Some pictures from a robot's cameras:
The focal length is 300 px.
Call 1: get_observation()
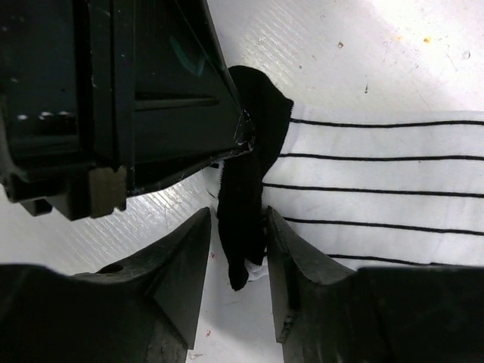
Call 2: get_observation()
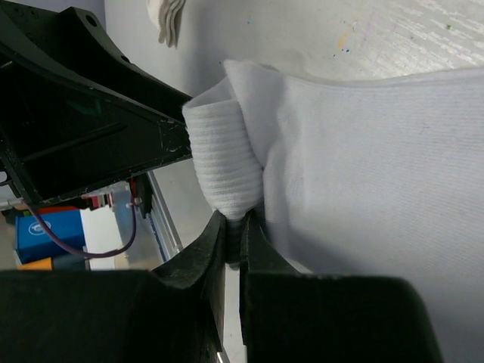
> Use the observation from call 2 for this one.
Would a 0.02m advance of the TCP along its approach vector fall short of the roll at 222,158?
No
